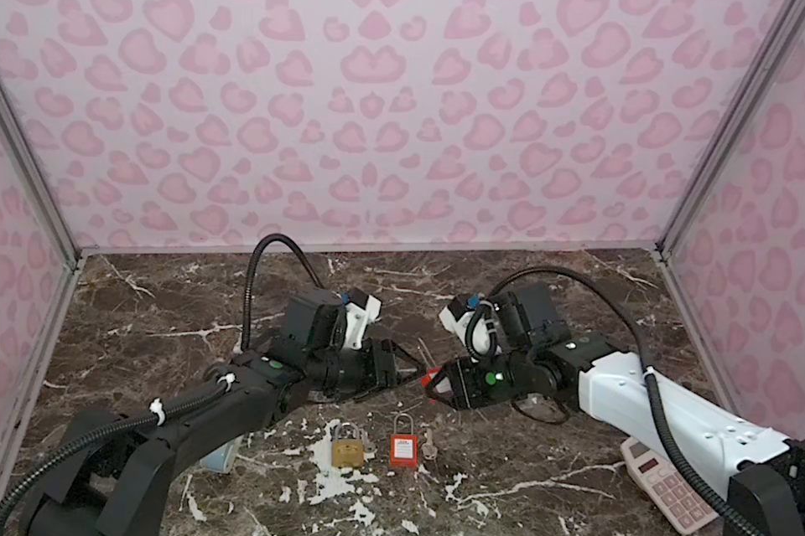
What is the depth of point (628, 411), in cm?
58.2
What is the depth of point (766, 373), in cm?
100.9
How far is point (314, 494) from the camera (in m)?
0.914
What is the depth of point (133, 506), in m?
0.473
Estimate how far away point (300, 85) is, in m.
1.008
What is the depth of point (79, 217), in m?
1.202
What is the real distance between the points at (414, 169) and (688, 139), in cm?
47.1
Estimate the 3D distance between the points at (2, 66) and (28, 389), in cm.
52.9
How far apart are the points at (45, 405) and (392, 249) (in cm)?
68.2
